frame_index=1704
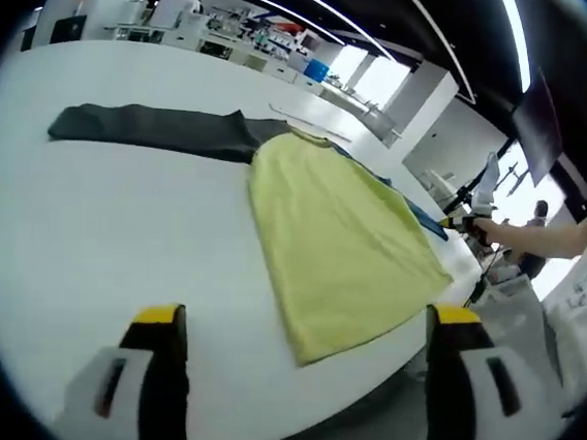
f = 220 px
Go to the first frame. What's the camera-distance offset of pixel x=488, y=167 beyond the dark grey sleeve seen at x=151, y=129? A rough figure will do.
Along the optical axis, pixel x=488, y=167 is offset behind the dark grey sleeve seen at x=151, y=129 by 46 centimetres.

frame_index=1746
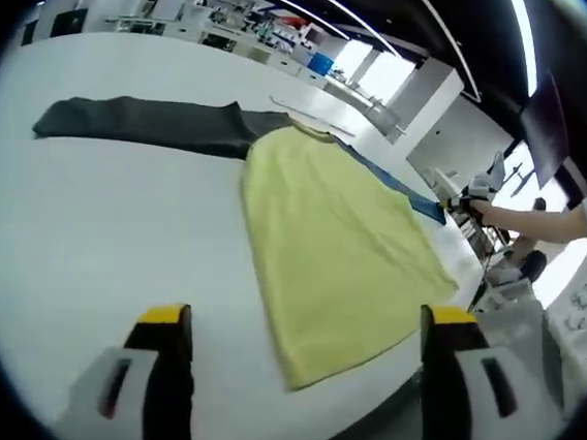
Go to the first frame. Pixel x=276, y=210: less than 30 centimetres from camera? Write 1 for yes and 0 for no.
1

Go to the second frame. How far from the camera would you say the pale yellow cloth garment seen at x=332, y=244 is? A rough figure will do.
The distance between the lens and the pale yellow cloth garment seen at x=332, y=244 is 23 centimetres.

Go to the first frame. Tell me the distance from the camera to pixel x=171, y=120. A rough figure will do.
The estimated depth of pixel x=171, y=120 from the camera is 26 centimetres.

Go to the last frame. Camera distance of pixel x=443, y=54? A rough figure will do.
Pixel x=443, y=54 lies at roughly 257 centimetres from the camera.

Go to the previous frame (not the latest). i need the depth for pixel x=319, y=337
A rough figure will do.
The distance between the lens and pixel x=319, y=337 is 16 centimetres.

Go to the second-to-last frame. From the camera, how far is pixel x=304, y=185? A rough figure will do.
Pixel x=304, y=185 lies at roughly 31 centimetres from the camera.

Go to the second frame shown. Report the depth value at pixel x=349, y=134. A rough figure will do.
The camera depth at pixel x=349, y=134 is 62 centimetres.

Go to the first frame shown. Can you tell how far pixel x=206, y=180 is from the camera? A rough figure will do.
Pixel x=206, y=180 appears at a camera distance of 22 centimetres.

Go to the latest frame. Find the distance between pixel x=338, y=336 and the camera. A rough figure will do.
The camera sees pixel x=338, y=336 at a depth of 16 centimetres.

